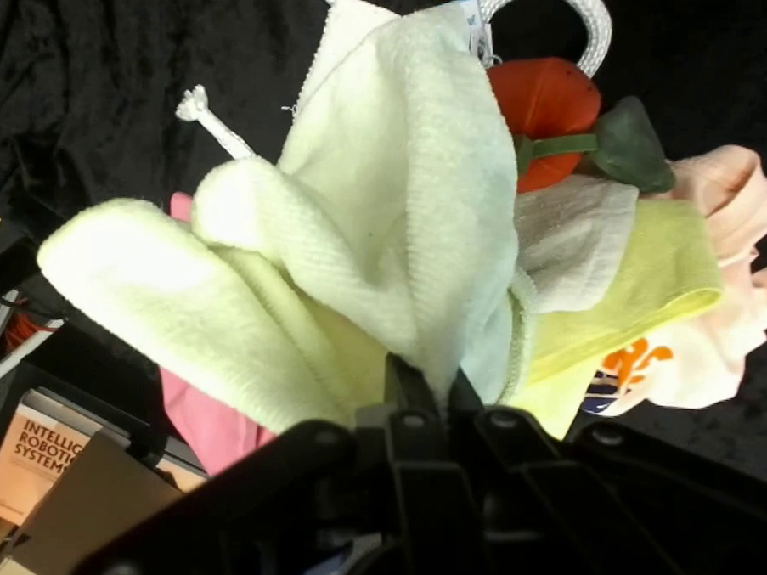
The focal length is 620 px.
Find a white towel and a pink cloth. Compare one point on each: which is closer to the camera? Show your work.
White towel: at (339, 262), depth ≈ 16.3 cm
Pink cloth: at (679, 370), depth ≈ 40.1 cm
Compare the depths: 16.3 < 40.1
Closer: white towel
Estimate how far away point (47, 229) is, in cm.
46.4
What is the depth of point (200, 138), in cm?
44.9
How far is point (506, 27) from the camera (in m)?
0.41
